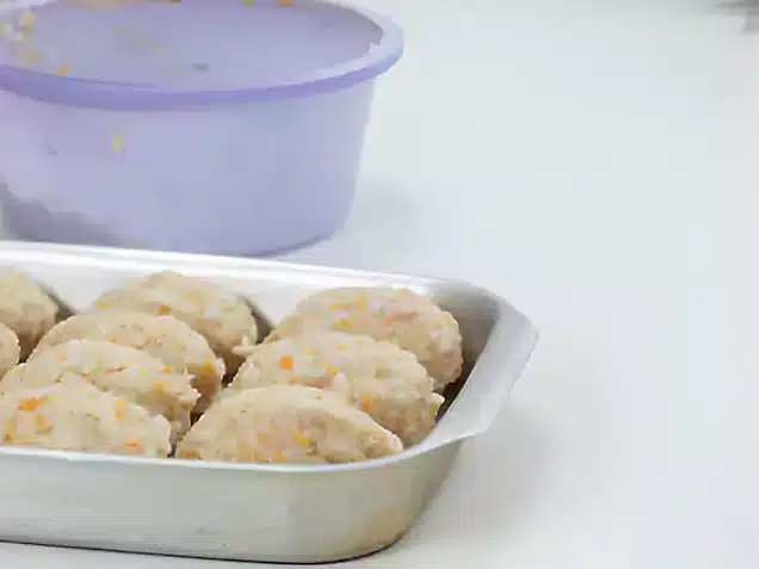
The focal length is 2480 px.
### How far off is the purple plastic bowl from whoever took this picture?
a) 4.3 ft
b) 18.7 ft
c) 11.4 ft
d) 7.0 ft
a)

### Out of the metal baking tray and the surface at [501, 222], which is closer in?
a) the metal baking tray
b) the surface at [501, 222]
a)

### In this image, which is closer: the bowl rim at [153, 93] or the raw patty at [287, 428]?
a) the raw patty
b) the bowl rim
a)

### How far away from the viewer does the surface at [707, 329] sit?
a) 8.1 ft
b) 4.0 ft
b)

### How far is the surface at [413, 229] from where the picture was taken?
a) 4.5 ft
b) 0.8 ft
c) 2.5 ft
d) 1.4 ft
a)

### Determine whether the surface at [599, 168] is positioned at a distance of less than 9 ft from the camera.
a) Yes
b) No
a)

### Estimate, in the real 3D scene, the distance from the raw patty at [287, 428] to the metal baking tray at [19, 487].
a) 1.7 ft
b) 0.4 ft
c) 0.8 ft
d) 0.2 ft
b)

